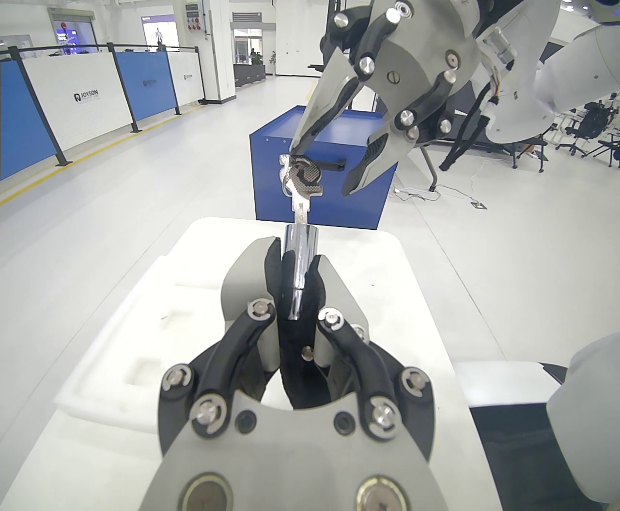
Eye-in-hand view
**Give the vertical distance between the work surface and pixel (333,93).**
14.2 inches.

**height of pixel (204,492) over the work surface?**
11.9 inches.

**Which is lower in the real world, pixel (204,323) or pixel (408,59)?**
Pixel (204,323).

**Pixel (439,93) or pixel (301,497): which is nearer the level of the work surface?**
Pixel (301,497).

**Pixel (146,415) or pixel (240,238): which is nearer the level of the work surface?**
Pixel (240,238).

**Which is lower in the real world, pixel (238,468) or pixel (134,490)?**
Pixel (134,490).

